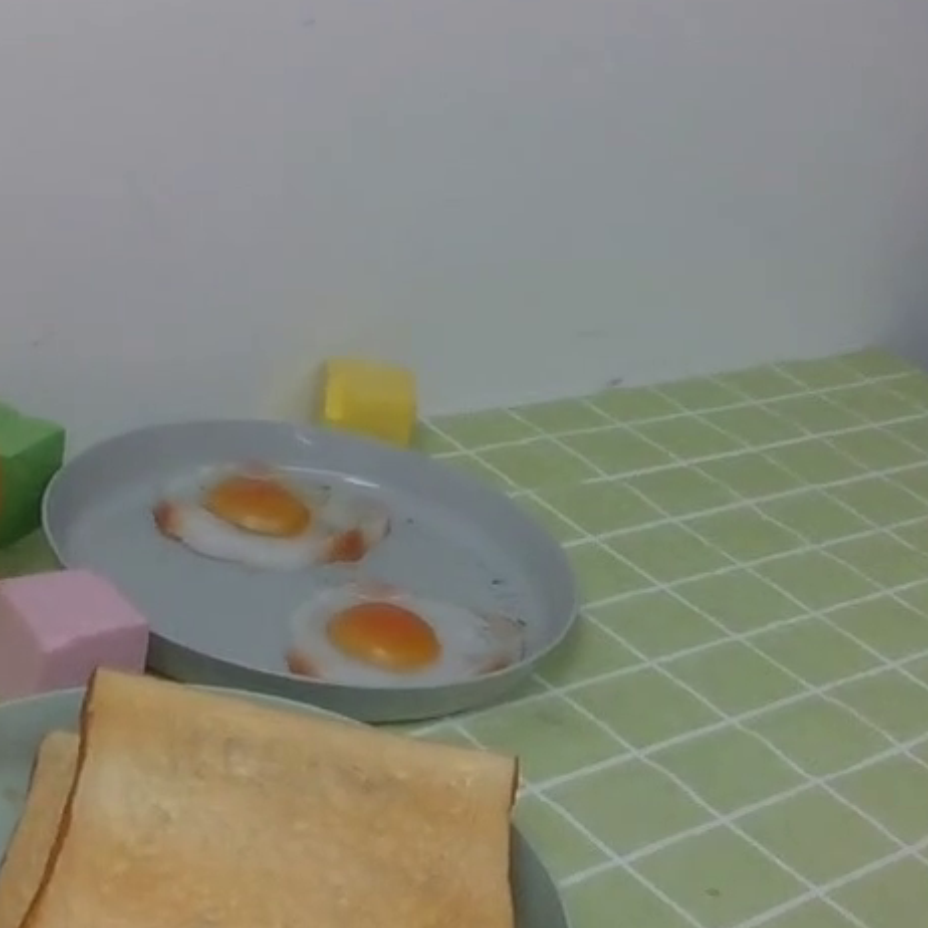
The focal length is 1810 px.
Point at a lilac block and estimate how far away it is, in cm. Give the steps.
Position in the image: (65, 621)
Edge pixels: (51, 573), (70, 688)
Apparent size = √((70 − 51)² + (688 − 573)²) = 117 px
True size ≈ 3.6 cm
Depth = focal length × true size / apparent size = 1810 × 3.6 / 117 = 55.7 cm
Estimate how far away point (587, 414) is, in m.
0.841
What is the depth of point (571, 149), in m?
0.765
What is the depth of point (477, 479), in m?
0.695
